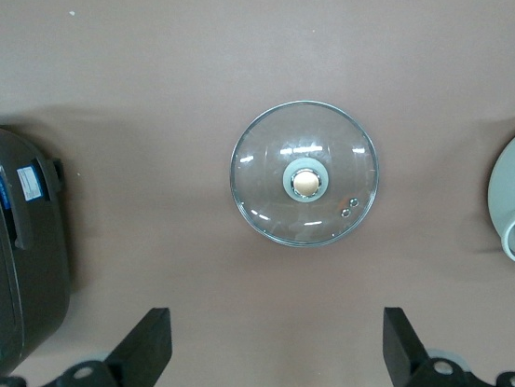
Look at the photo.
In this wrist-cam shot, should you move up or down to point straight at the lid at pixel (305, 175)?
Up.

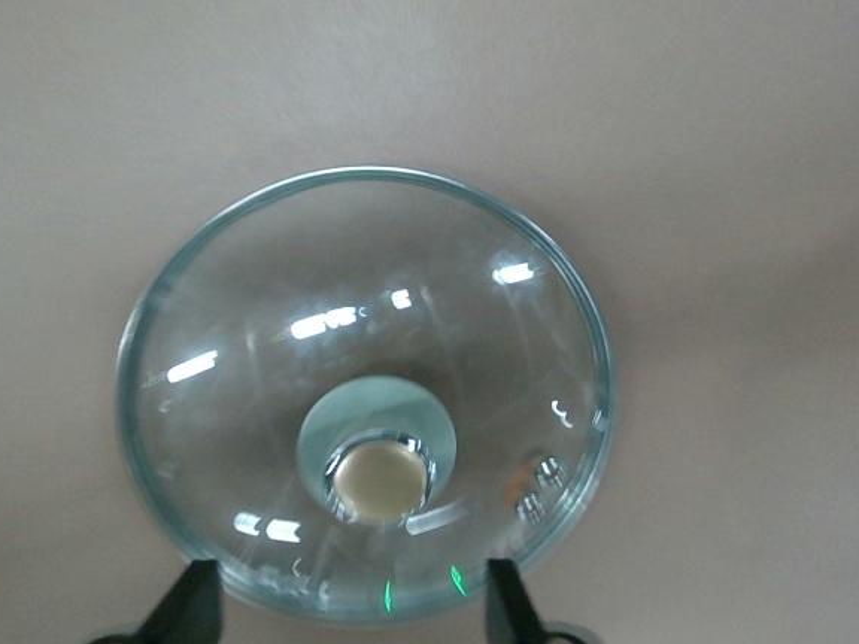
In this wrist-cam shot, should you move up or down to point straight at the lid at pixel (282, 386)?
Up.

